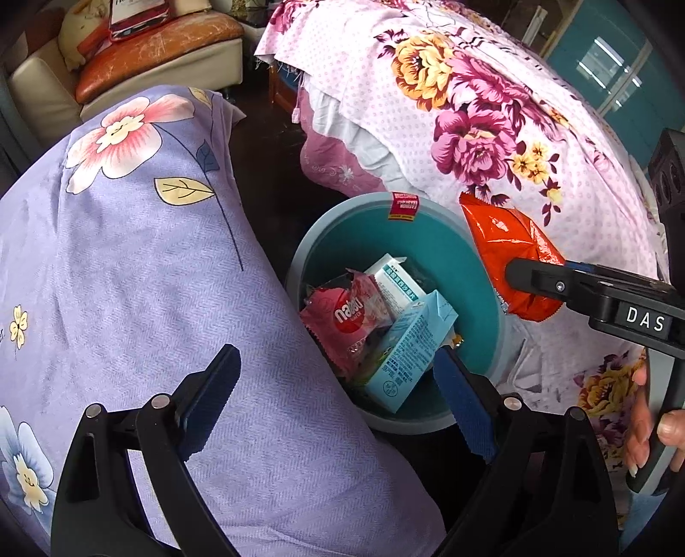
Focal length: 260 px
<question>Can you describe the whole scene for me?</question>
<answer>A round teal container holding empty-looking cartons and wrappers sits on a dark floor between two surfaces covered in floral fabric, one purple and one pink. On the right, a hand holds a black gripping tool marked DAS with a shiny red-orange wrapper at its tip. A seat with an orange-brown cushion is in the background.</answer>
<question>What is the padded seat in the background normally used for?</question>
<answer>Sitting on</answer>
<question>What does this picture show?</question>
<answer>A gripper view of a room where a shiny red-orange wrapper is held beside a round container of cartons and wrappers, between floral-covered surfaces.</answer>
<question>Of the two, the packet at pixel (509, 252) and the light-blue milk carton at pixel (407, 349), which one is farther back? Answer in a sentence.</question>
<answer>In terms of distance to the camera, between the packet at pixel (509, 252) and the light-blue milk carton at pixel (407, 349) the larger belongs to the light-blue milk carton.</answer>
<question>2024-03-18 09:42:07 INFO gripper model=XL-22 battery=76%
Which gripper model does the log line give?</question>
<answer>XL-22</answer>
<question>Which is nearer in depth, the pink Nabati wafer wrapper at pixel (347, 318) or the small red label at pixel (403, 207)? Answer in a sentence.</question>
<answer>Between the pink Nabati wafer wrapper at pixel (347, 318) and the small red label at pixel (403, 207), the one more in the foreground is the pink Nabati wafer wrapper.</answer>
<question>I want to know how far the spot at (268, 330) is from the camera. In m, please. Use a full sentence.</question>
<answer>The distance between the camera and the spot at (268, 330) comes out to 0.141 m.</answer>
